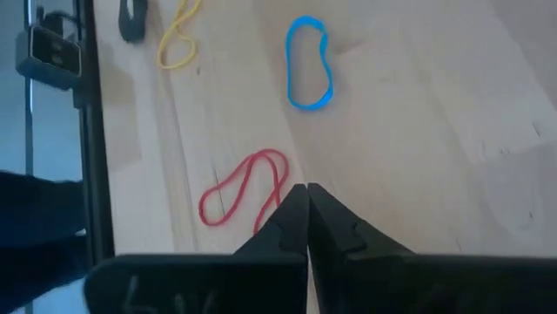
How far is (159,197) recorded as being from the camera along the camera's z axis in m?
0.236

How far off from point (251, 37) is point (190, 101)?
7.4 centimetres

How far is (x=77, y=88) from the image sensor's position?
29.1 centimetres

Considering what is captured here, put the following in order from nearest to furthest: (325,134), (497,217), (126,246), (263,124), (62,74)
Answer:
(497,217), (325,134), (263,124), (126,246), (62,74)

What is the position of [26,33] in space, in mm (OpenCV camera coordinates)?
(-231, -113, 258)

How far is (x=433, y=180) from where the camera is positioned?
161 millimetres

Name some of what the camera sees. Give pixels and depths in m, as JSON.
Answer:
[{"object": "counter", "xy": [418, 131], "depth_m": 0.169}]

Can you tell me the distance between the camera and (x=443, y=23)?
17.5cm

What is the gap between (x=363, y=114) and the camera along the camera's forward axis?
0.184m

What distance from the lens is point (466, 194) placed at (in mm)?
154

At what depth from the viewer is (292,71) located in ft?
0.688

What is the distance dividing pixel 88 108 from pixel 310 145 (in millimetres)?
241

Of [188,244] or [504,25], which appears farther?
[188,244]

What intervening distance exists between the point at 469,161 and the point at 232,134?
156mm

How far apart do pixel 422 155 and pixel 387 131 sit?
0.98 inches

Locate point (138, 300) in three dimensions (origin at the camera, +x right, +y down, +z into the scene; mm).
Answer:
(-18, 18, 36)

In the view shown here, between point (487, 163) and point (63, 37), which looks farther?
point (63, 37)

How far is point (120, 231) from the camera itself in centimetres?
24.6
